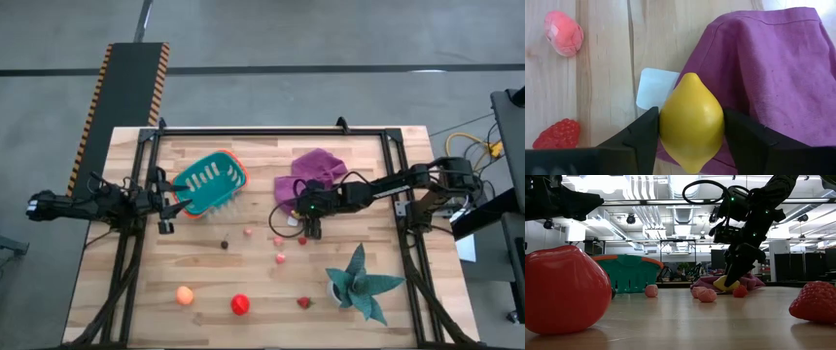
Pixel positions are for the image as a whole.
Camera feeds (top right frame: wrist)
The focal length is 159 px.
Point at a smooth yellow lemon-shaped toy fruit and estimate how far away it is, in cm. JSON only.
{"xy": [691, 121], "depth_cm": 8.7}
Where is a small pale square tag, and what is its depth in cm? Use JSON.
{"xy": [654, 88], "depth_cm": 12.7}
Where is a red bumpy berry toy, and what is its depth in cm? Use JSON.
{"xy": [558, 135], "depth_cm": 10.2}
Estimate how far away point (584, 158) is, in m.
0.035
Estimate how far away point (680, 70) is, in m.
0.135
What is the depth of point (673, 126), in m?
0.090
